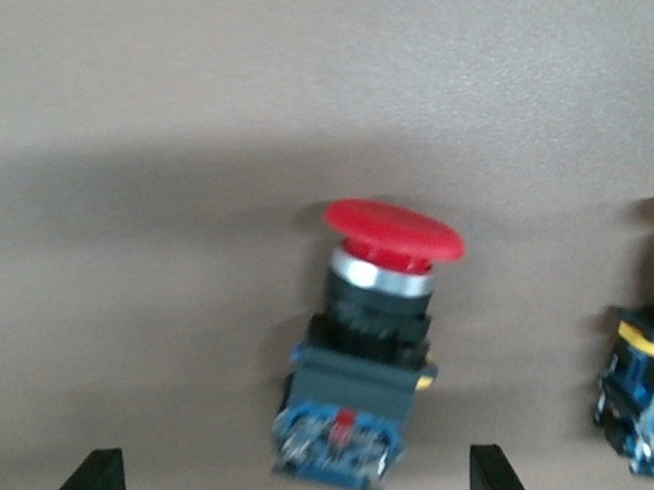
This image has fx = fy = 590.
* **the point at <66, 431> z-depth:** 0.190 m
* **the point at <495, 3>–the point at <67, 61> distance:** 0.122 m
* **depth to the point at <519, 147>:** 0.169 m
* **the point at <384, 78> z-depth:** 0.167 m
